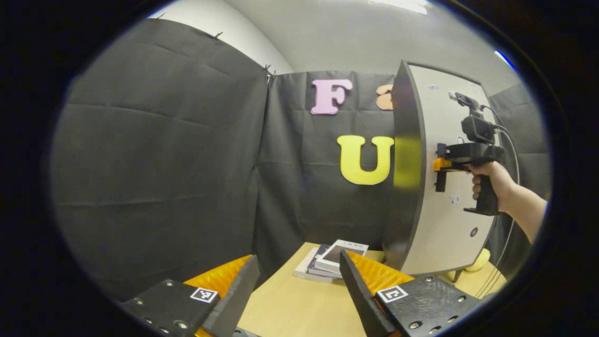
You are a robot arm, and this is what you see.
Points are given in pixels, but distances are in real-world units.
need distance pixel (351, 183) to pixel (419, 267) -> Approx. 0.706 m
Tell me the distance from the camera to pixel (368, 160). -> Approx. 1.023 m
Estimate depth: pixel (351, 183). -> Approx. 1.022 m
If I'm looking through this camera, how far away is pixel (344, 98)? -> Approx. 1.134 m
